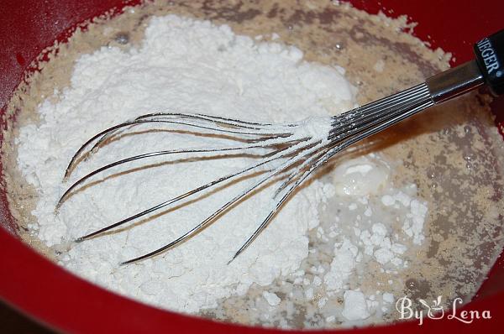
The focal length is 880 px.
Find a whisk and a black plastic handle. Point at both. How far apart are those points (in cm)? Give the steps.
Whisk: pixel (291, 138), depth ≈ 34.3 cm
Black plastic handle: pixel (491, 61), depth ≈ 32.6 cm
Gap across the image ≈ 7.9 cm
Depth gap = 34.3 − 32.6 = 1.7 cm
Total distance = √(gap across the image² + depth gap²) = √(7.9² + 1.7²) = 8.1 cm
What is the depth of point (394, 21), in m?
0.429
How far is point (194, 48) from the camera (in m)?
0.397
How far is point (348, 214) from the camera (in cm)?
36.5
